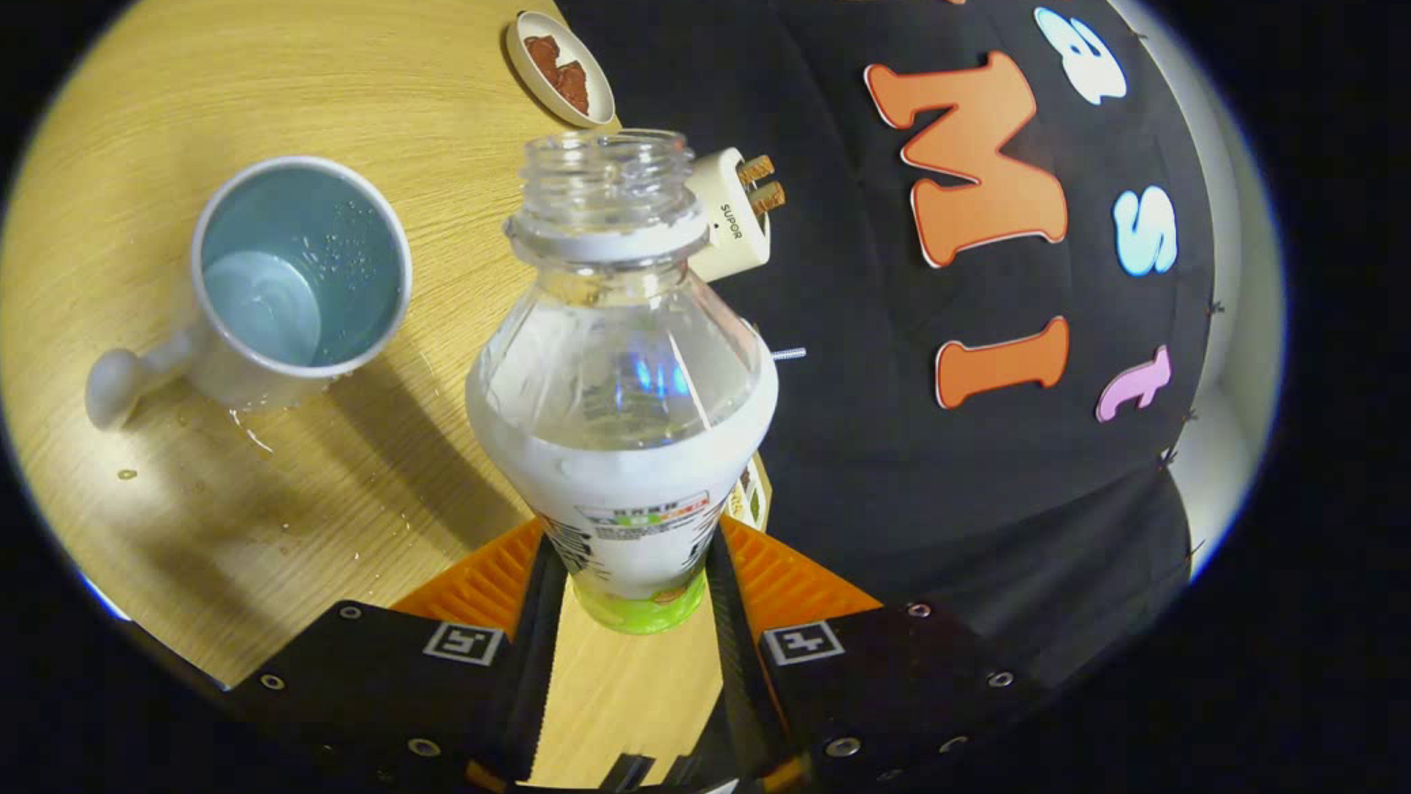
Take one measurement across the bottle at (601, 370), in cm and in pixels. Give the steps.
Actual span ≈ 5.6 cm
Edges: (487, 342), (773, 414)
Span in pixels = √((773 − 487)² + (414 − 342)²) = 295 px
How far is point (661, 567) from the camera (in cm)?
10.1
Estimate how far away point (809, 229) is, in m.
0.600
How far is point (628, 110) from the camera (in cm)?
61.3
